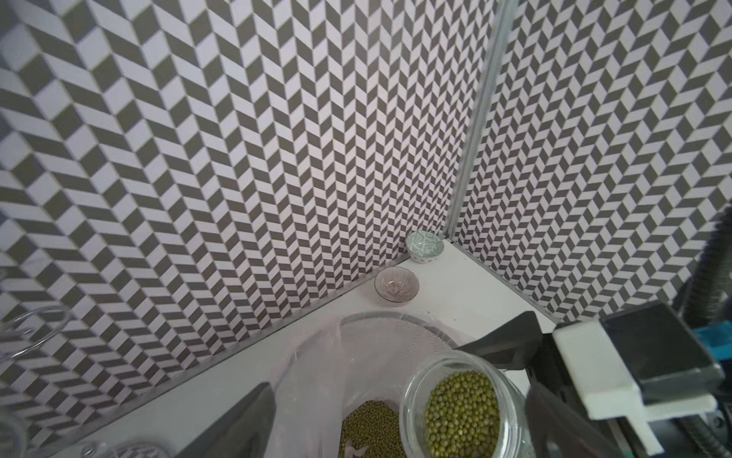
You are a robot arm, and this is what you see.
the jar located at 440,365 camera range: 18.9 centimetres.
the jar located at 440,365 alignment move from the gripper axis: Right: 4.3 centimetres and down: 7.3 centimetres.
